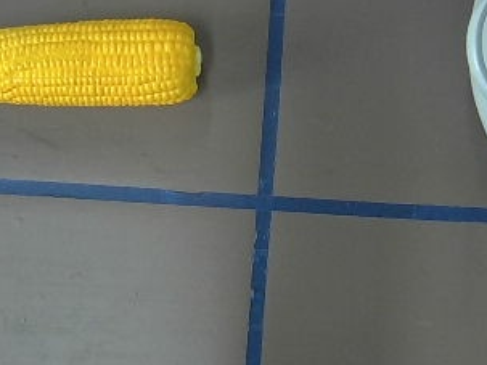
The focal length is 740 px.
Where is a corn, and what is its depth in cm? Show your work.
Pixel: (57, 65)
Opposite edges: (48, 24), (51, 106)
Size in the image = sqrt((51 - 48)^2 + (106 - 24)^2) = 82 px
Actual size: about 4.8 cm
Distance from the camera = focal length * actual size / size in the image = 740 * 4.8 / 82 = 43.3 cm
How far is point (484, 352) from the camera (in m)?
0.49
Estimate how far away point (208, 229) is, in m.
0.48
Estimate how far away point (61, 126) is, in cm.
47.9
